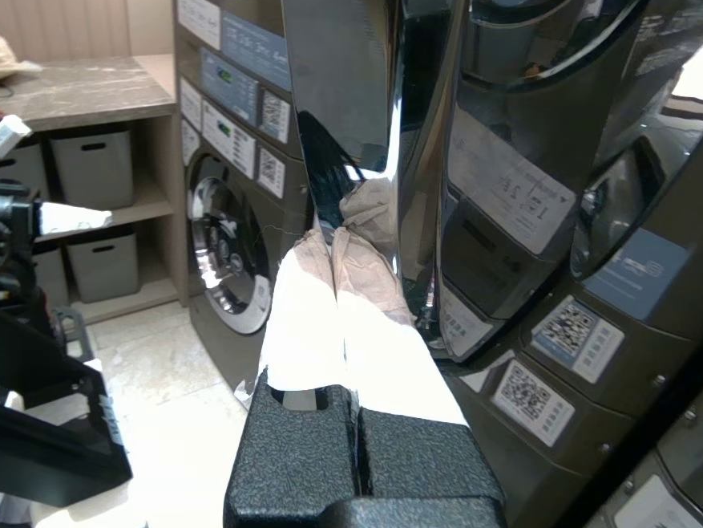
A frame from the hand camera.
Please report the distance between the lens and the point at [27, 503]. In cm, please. roughly 26.6cm
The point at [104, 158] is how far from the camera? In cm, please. roughly 166.4cm
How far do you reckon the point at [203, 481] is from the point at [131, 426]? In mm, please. roughly 321mm
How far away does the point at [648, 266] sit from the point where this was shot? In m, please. roughly 0.568m
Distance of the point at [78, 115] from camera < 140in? yep
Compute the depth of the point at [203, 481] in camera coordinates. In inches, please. roughly 59.0in
